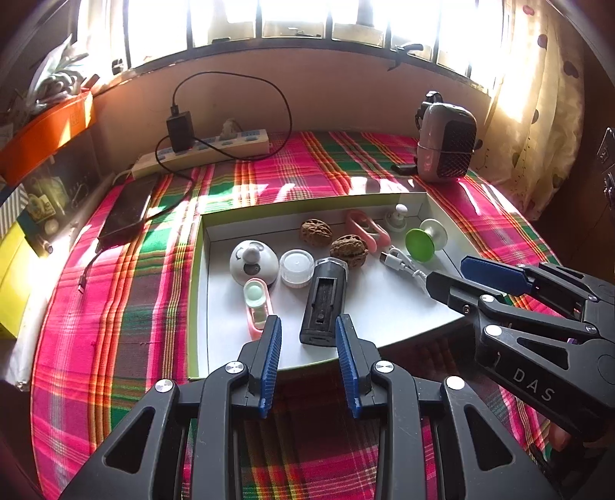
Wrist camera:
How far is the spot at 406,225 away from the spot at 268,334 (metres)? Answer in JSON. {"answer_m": 0.193}
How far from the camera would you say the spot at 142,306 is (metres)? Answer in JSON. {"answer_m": 0.171}
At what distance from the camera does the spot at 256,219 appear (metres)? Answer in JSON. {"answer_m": 0.218}
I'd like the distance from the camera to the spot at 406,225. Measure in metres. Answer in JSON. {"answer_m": 0.234}
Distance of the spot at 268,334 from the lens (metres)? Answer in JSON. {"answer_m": 0.100}
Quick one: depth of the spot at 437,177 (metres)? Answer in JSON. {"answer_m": 0.309}
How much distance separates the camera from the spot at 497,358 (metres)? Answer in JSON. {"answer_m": 0.063}
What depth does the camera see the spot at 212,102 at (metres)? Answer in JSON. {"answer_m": 0.369}
